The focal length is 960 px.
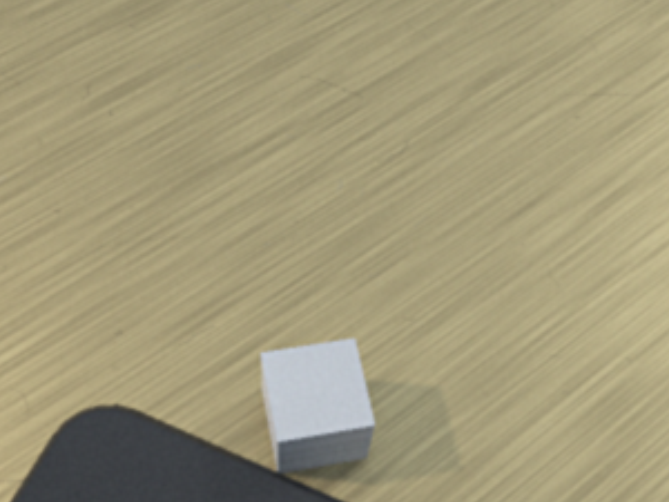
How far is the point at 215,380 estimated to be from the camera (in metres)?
0.188

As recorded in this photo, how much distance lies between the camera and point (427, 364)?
7.55 inches

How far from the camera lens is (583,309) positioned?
20.0 cm

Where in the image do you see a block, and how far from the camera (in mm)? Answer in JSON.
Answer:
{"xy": [317, 404], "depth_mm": 167}

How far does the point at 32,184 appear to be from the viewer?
0.210m
